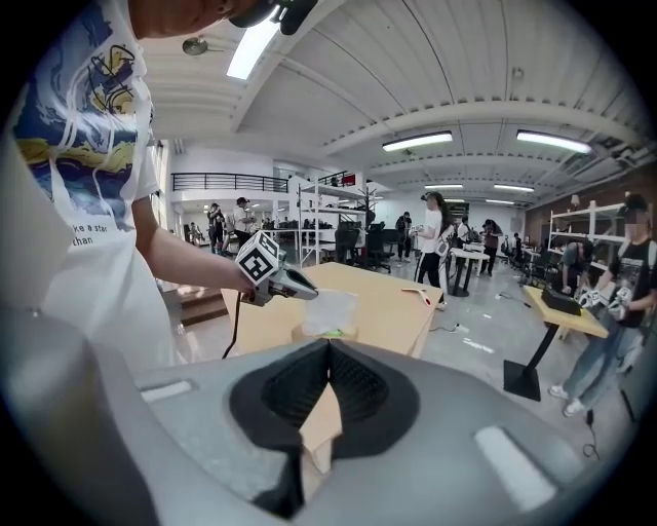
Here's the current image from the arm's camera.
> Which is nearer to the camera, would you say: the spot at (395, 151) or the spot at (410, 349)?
The spot at (410, 349)
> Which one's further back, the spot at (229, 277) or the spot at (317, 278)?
The spot at (317, 278)
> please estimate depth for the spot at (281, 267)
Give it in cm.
34.0 centimetres
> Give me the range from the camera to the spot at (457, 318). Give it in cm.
161.0 centimetres
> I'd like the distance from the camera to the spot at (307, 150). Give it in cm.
276.6 centimetres
